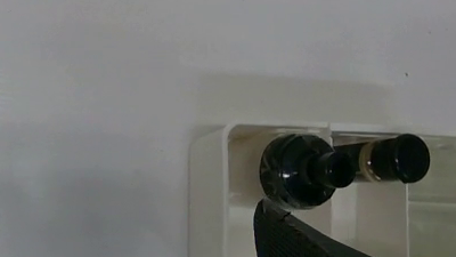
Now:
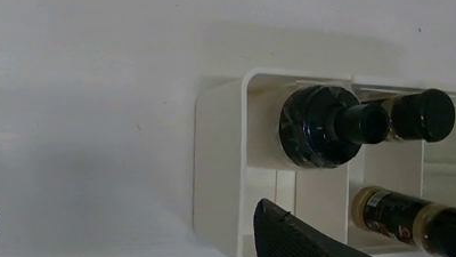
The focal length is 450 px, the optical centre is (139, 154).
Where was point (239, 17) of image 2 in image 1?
[229, 70]
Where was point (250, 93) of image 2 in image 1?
[234, 141]
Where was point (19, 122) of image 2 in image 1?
[29, 170]
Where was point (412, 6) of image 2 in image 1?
[395, 53]
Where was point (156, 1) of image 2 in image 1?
[152, 59]
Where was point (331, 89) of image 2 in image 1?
[304, 138]
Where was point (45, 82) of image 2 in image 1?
[51, 134]
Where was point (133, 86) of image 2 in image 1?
[131, 135]
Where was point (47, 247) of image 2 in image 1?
out of view
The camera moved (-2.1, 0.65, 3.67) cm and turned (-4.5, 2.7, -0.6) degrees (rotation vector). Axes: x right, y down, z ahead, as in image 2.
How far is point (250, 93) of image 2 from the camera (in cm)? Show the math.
Match in image 1: (234, 141)
Lens distortion: small
With the camera's turn undone = (234, 141) rotated by (4.5, -2.7, 0.6) degrees = (213, 107)
Disparity in x = 213 - 250 = -37 px
Pixels from centre = 213 - 139 = 74 px
Depth = (focal length * move right - pixels from centre * move ahead) / disparity = (450 * (-2.1) - 74 * 3.67) / (-37) = (-945 - 271.58) / (-37) = -1216.58 / (-37) = 32.9 cm
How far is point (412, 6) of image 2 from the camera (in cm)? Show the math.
Match in image 1: (395, 53)
Lens distortion: small
With the camera's turn undone = (395, 53) rotated by (4.5, -2.7, 0.6) degrees = (374, 21)
Disparity in x = 374 - 412 = -38 px
Pixels from centre = 374 - 139 = 235 px
Depth = (focal length * move right - pixels from centre * move ahead) / disparity = (450 * (-2.1) - 235 * 3.67) / (-38) = (-945 - 862.45) / (-38) = -1807.45 / (-38) = 47.6 cm
